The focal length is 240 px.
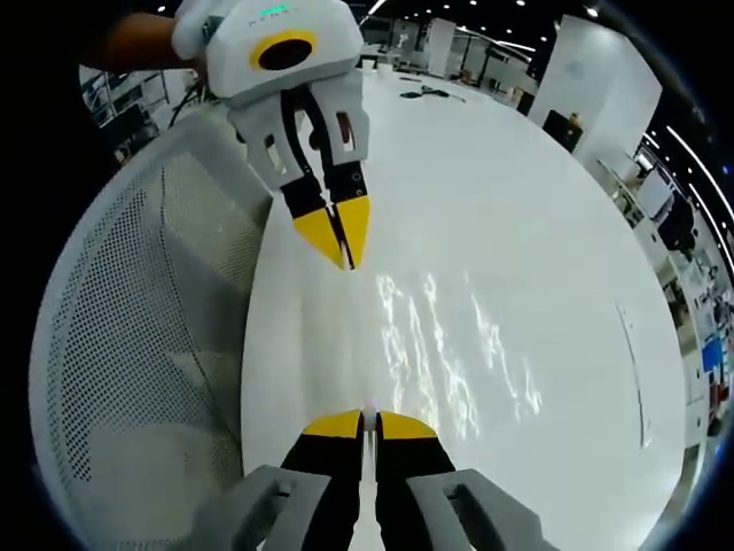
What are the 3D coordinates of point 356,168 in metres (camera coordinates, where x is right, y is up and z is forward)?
(-0.007, 0.072, 0.123)

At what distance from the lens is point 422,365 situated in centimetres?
19.9

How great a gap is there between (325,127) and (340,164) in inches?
0.95

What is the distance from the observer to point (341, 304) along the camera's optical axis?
8.65 inches

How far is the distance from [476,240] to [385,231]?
118 millimetres

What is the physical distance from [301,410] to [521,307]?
252mm

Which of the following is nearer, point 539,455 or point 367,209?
point 367,209

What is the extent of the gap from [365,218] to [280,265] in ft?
0.429

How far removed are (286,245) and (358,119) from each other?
0.551ft

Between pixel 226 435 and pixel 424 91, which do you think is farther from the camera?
pixel 424 91

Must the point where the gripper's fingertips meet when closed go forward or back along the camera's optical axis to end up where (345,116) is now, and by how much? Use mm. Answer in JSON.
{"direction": "back", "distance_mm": 22}

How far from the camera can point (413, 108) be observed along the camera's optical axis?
54.0 centimetres

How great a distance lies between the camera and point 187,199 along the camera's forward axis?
0.177 metres

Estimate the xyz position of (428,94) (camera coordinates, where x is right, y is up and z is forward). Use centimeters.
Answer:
(23.6, 79.1, 68.7)

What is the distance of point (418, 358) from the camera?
0.202 m

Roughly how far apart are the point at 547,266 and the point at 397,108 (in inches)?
22.35

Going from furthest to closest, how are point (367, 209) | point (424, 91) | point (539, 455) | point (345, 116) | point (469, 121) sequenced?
point (424, 91), point (469, 121), point (539, 455), point (367, 209), point (345, 116)

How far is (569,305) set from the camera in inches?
9.79

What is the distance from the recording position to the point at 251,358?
186 mm

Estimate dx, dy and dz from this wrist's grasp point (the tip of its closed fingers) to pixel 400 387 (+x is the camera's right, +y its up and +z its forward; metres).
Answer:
(0.015, -0.021, 0.060)

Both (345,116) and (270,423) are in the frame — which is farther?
(270,423)

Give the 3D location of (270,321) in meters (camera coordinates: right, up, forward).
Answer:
(-0.089, -0.024, 0.204)

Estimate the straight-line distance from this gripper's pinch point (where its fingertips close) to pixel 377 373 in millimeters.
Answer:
65

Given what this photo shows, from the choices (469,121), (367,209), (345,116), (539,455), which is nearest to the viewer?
(345,116)

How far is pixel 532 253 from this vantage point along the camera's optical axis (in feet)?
0.937

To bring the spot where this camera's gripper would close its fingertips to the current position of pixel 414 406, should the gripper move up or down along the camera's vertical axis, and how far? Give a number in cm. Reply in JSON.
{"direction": "down", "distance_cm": 3.6}

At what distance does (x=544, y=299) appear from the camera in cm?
24.9
